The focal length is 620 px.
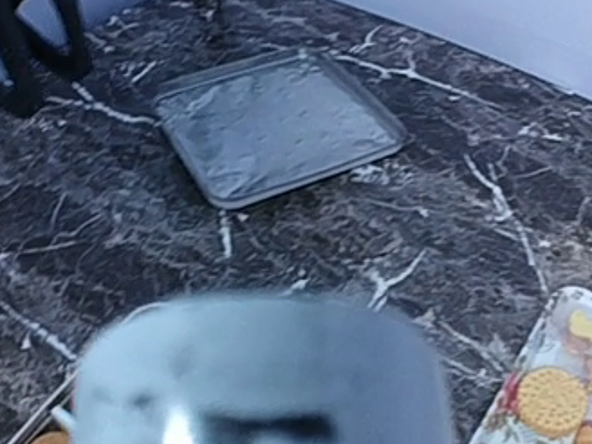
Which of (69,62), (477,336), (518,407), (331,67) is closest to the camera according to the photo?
(69,62)

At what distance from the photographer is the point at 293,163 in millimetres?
518

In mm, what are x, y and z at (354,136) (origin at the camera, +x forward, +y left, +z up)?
(542, -52, 76)

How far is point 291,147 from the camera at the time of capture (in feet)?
1.745

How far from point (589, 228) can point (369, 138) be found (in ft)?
0.677

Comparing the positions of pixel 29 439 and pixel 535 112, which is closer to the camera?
pixel 29 439

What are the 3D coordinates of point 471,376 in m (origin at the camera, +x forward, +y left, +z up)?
(0.382, -0.114, -0.100)

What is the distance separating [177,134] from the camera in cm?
54.2

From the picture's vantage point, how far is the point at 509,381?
1.187 feet

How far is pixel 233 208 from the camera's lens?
0.478 meters

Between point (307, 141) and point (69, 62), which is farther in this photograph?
point (307, 141)

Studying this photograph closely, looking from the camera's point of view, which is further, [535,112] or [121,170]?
[535,112]

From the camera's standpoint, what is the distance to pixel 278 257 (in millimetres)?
450

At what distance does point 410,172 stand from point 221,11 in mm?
343

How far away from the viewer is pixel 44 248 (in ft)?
1.486

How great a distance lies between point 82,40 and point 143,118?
278 mm

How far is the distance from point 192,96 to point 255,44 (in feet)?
0.380

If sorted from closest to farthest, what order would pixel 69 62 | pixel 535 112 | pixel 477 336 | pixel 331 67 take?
pixel 69 62, pixel 477 336, pixel 535 112, pixel 331 67

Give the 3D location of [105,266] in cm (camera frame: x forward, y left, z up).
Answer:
(44.2, 14.0, -3.3)

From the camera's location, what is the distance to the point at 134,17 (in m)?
0.706

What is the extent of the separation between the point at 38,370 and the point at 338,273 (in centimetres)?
21.9

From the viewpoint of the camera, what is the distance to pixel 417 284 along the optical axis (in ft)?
1.421

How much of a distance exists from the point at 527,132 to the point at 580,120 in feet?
0.228
